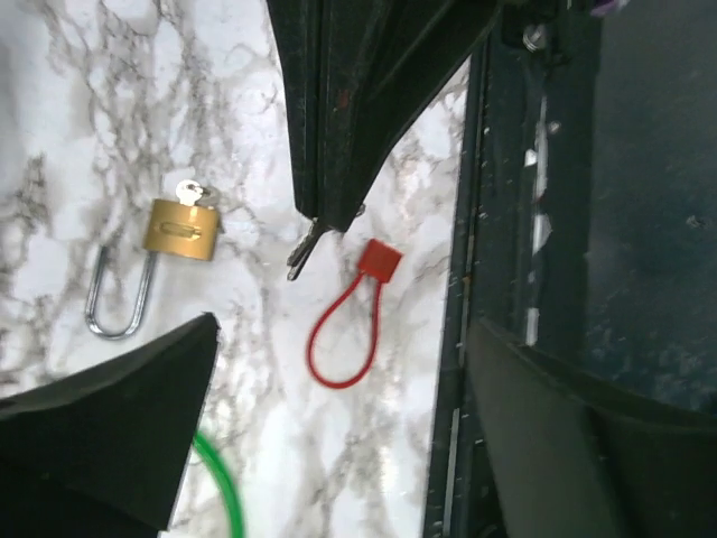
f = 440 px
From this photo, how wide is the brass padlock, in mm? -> 57 mm
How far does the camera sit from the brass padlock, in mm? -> 375 mm
